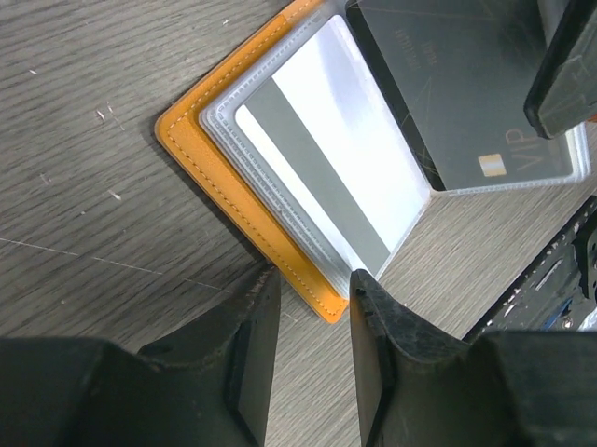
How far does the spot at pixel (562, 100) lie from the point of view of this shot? 10.1 cm
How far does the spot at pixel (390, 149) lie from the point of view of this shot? 15.4 cm
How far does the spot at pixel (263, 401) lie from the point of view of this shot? 10.9 cm
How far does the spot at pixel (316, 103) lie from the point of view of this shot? 13.2 cm
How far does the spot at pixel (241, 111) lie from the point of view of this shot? 12.0 cm
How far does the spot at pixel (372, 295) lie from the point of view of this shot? 10.7 cm
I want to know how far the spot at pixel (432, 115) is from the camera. 14.6 cm
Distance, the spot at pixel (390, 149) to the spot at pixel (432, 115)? 2.0 cm
